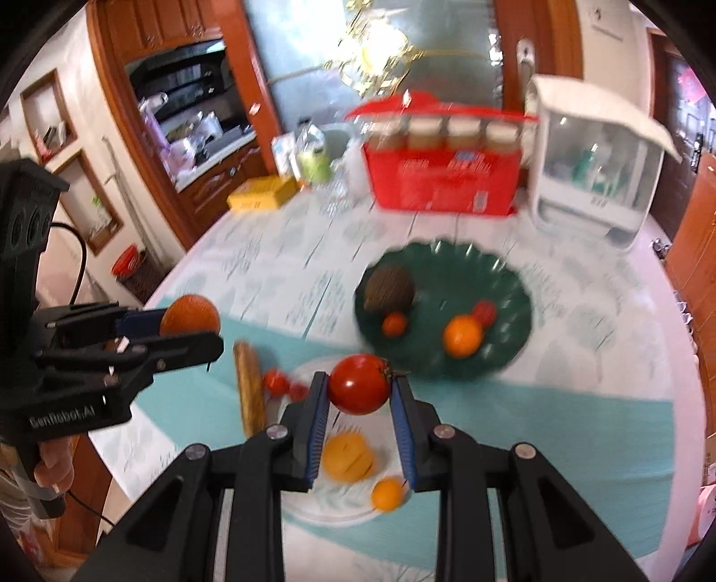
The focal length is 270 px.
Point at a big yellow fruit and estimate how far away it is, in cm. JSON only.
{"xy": [348, 458], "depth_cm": 21.9}
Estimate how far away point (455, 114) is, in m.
0.350
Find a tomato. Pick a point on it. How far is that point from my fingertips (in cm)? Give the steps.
Where the fingertips would meet: at (361, 383), depth ≈ 12.9 cm
Tomato: at (359, 384), depth ≈ 10.8 cm
Forward = object depth - fingertip depth = 10.8 - 12.9 = -2.1 cm
Right of the fingertips ≈ -0.1 cm
Down from the fingertips ≈ -0.6 cm
Total distance = sqrt(forward^2 + right^2 + down^2) = sqrt((-2.1)^2 + (-0.1)^2 + (-0.6)^2) = 2.2 cm
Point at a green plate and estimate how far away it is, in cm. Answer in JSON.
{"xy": [515, 291], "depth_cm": 33.3}
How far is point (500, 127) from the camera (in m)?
0.337
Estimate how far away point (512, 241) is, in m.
0.425
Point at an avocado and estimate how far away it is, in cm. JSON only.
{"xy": [388, 286], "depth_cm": 33.3}
